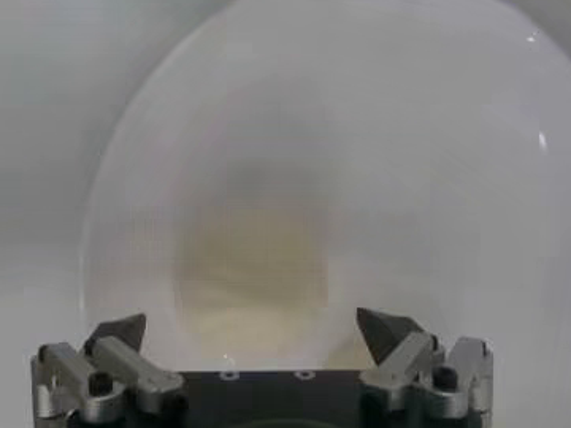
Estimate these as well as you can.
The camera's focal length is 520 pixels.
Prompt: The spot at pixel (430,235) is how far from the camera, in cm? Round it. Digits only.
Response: 31

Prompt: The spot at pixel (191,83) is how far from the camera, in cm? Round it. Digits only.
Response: 25

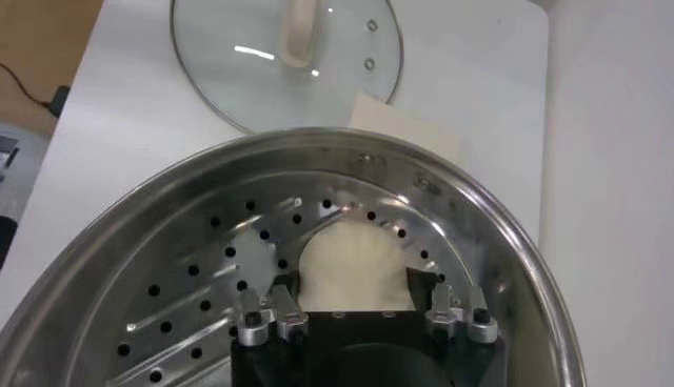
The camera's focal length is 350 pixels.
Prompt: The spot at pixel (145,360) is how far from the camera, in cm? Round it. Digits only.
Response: 20

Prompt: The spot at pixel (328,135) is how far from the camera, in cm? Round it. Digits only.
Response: 25

